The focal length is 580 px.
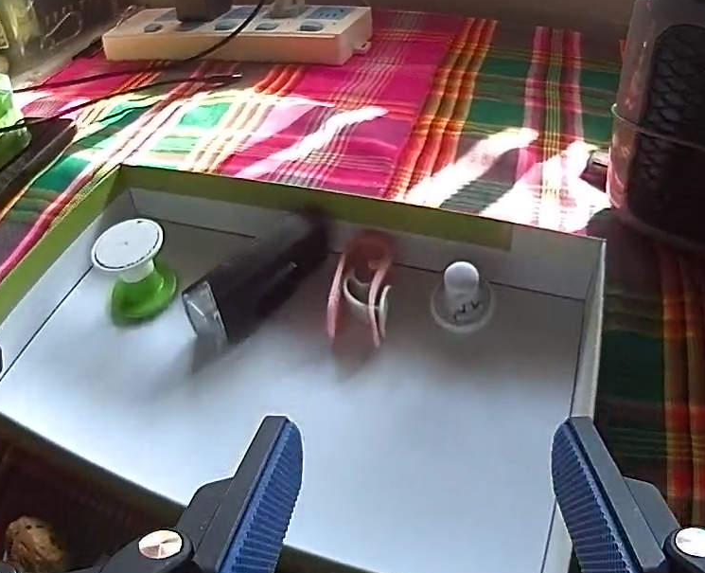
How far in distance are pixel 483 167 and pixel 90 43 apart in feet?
1.574

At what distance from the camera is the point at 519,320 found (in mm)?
229

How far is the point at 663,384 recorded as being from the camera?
0.201 m

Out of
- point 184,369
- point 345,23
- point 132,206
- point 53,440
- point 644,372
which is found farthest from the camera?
point 345,23

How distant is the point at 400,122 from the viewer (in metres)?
0.355

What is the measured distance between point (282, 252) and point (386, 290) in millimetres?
46

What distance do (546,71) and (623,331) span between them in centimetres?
25.9

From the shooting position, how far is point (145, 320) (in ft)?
0.818

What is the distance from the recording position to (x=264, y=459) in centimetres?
10.3

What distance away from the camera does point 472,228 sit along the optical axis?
22.9 cm

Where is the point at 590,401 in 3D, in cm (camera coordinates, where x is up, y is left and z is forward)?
(-3.5, -7.1, 16.2)

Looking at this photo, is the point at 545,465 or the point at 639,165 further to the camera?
the point at 639,165

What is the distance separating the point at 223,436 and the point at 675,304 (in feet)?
0.642

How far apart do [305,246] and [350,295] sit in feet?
0.097

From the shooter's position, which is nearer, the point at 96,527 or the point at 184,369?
the point at 96,527

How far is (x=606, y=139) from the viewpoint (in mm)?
330

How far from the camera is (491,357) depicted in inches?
8.57

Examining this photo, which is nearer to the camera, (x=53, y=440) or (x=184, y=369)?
(x=53, y=440)

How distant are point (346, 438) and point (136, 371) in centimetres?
9.4

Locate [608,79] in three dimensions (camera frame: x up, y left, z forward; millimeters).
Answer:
(159, -191, 392)

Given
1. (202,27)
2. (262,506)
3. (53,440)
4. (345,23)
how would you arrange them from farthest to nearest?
(202,27) > (345,23) > (53,440) > (262,506)

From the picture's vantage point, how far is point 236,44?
440 millimetres

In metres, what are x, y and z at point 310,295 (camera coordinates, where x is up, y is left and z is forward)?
(-0.004, 0.018, 0.249)
